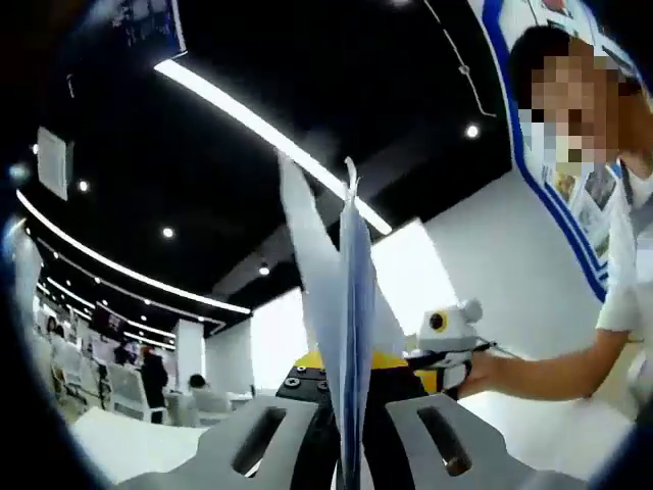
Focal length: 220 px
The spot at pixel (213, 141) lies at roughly 168.3 centimeters from the camera.
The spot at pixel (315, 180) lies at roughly 237.6 centimeters from the camera.
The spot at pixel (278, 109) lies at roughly 166.5 centimeters from the camera.
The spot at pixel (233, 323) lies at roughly 503.0 centimeters from the camera.
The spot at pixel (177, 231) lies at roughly 241.1 centimeters from the camera.
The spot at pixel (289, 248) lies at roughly 323.0 centimeters from the camera.
